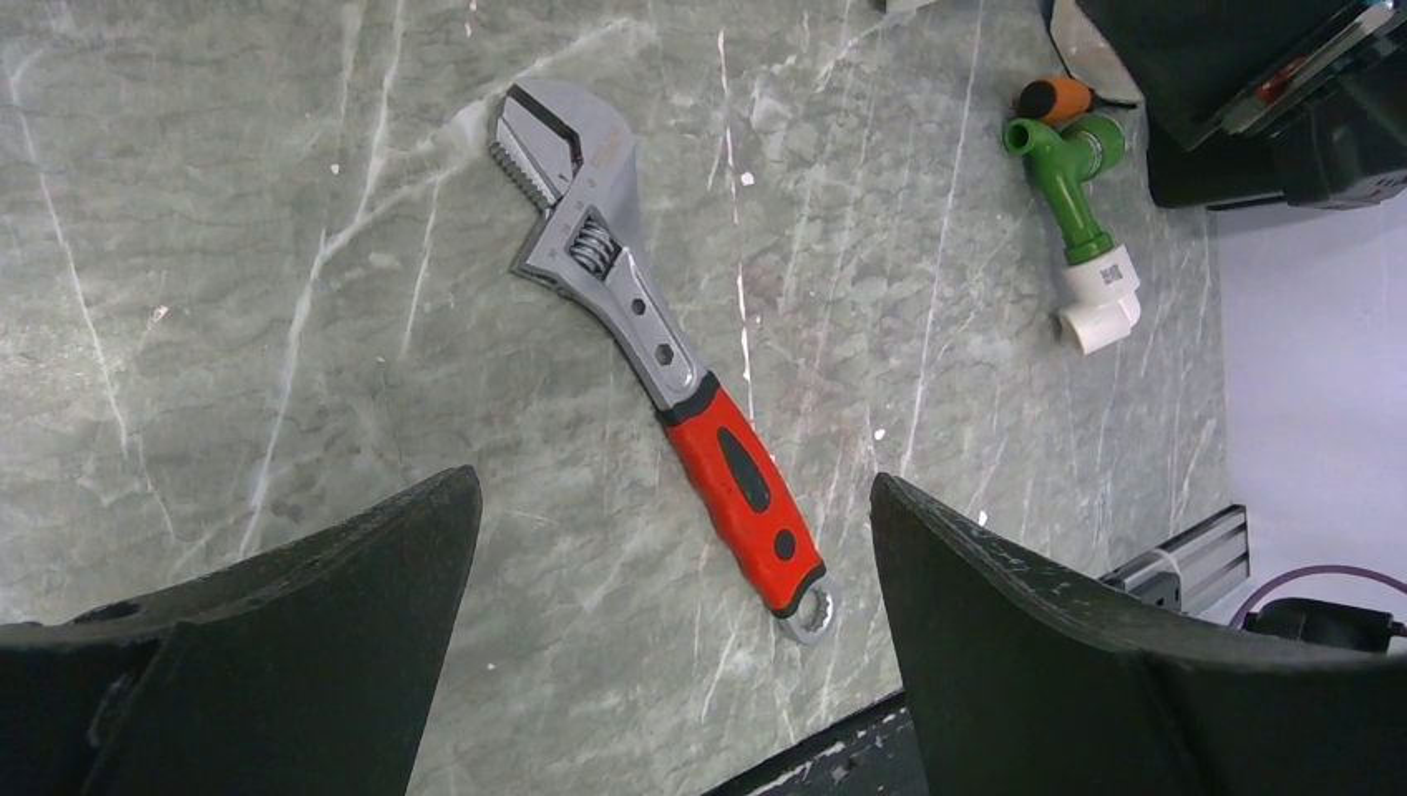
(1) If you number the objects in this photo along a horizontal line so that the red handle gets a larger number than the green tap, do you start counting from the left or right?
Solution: right
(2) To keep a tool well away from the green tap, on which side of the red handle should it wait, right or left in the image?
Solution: left
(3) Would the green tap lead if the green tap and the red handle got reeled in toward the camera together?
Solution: no
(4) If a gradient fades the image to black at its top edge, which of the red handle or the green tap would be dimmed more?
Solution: the green tap
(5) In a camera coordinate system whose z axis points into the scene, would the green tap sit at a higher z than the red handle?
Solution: yes
